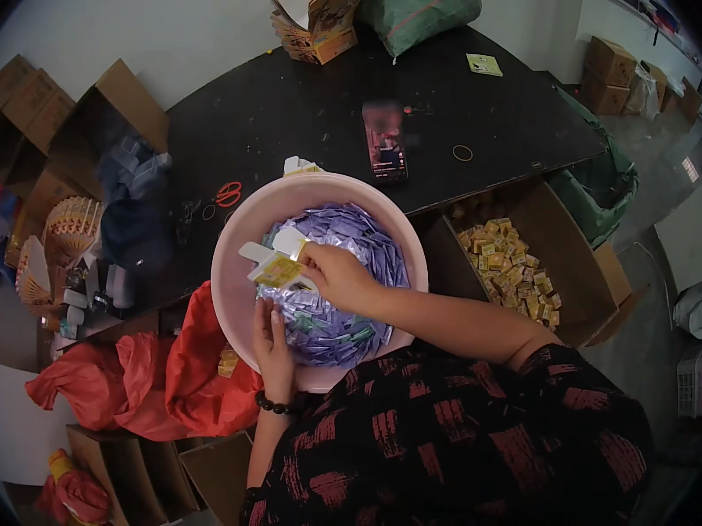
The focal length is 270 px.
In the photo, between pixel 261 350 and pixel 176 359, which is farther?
pixel 176 359

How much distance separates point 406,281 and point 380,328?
0.093 metres

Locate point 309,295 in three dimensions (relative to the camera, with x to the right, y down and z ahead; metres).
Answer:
(-0.075, 0.059, 0.478)

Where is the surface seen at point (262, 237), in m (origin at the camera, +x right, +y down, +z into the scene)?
(-0.170, -0.049, 0.500)

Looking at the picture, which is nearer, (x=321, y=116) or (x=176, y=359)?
(x=176, y=359)

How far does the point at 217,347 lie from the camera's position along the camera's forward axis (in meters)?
0.642

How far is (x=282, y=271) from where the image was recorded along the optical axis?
1.274ft

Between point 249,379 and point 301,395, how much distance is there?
5.63 inches

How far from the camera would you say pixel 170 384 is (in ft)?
1.761

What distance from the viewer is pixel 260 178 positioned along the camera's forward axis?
2.091 ft

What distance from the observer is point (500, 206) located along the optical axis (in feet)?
2.684

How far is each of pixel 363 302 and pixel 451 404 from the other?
0.164 m

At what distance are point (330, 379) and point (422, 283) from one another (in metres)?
0.222

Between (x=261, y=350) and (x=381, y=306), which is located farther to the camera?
(x=261, y=350)

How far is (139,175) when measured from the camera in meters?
0.651

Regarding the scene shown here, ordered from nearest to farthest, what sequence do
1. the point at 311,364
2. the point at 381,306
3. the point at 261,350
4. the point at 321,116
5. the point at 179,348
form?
1. the point at 381,306
2. the point at 261,350
3. the point at 311,364
4. the point at 179,348
5. the point at 321,116

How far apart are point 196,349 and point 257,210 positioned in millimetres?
383

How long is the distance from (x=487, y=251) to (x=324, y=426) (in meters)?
0.737

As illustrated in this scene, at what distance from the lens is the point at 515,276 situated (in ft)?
2.445

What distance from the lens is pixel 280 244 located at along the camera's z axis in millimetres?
489

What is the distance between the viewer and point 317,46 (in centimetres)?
69.6

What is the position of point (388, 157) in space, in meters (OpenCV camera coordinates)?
(0.075, -0.211, 0.508)

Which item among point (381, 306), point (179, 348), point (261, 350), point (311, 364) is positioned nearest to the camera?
point (381, 306)
